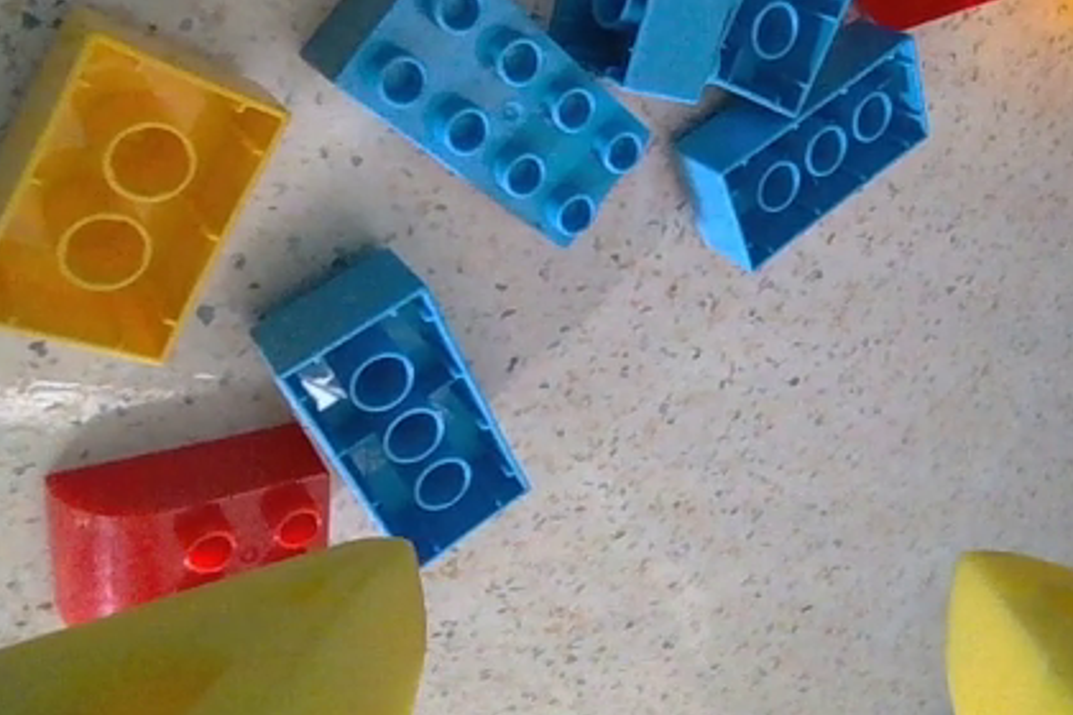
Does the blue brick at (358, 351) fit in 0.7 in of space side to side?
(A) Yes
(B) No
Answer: B
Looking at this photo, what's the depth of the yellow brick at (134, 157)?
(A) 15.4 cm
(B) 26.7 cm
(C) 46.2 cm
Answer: A
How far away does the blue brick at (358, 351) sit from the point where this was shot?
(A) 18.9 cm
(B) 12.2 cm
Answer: A
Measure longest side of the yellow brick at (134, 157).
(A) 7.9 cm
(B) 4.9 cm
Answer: B
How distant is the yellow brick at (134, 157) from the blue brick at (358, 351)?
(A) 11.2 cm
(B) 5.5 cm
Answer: B
